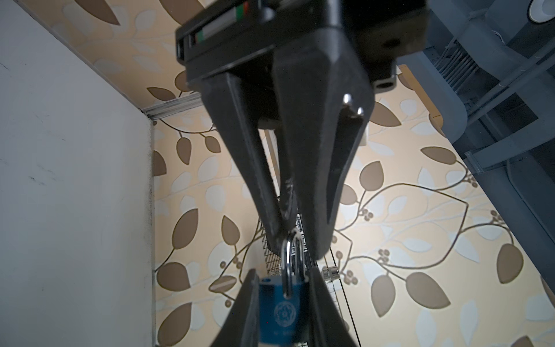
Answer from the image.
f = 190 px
the spot at (125, 289)-to-spot at (137, 20) depth gap: 7.6 centimetres
camera-to-spot at (340, 185) distance: 9.9 centimetres
the spot at (436, 240)-to-spot at (484, 65) depth gap: 123.6 centimetres
farther object (the spot at (474, 287) | the spot at (223, 54)): The spot at (474, 287)
the spot at (137, 20) → the spot at (223, 54) length: 65.0 centimetres
